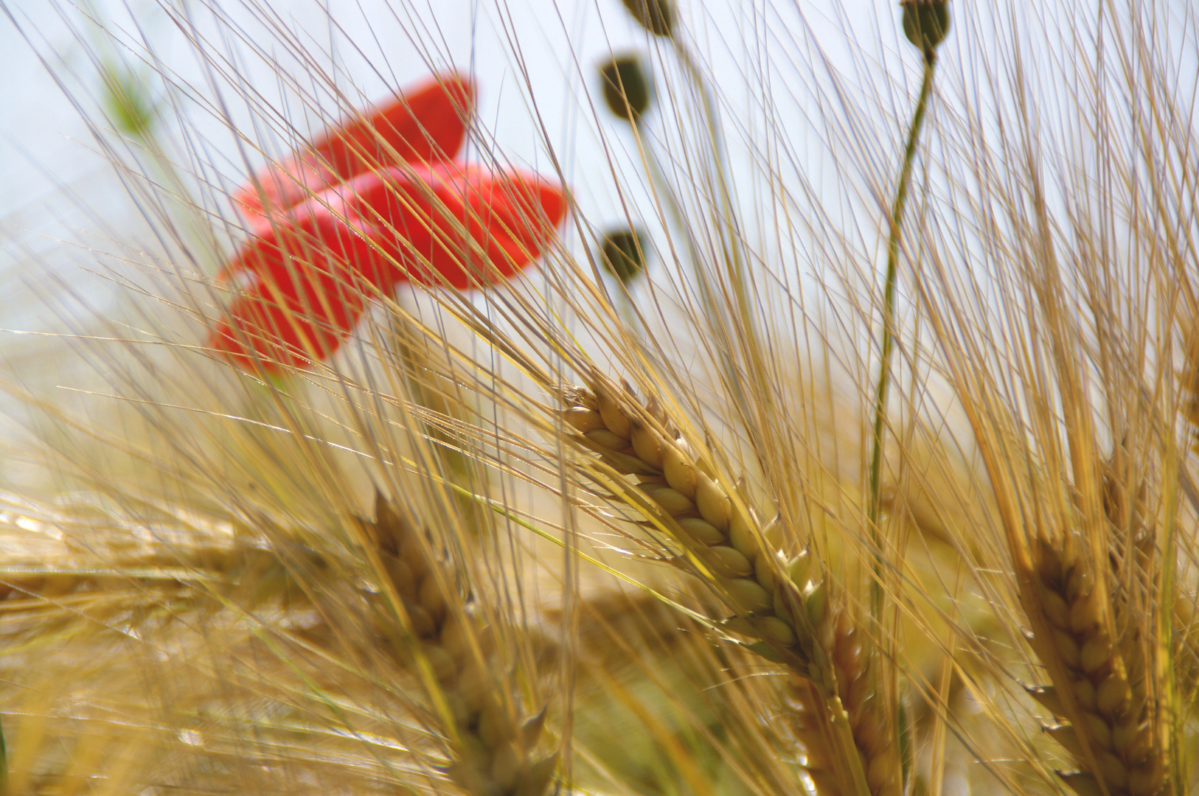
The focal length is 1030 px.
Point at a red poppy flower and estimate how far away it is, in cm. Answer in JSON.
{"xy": [373, 231], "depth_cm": 19.7}
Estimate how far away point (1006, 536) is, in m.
0.17
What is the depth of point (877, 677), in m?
0.19
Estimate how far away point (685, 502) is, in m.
0.18
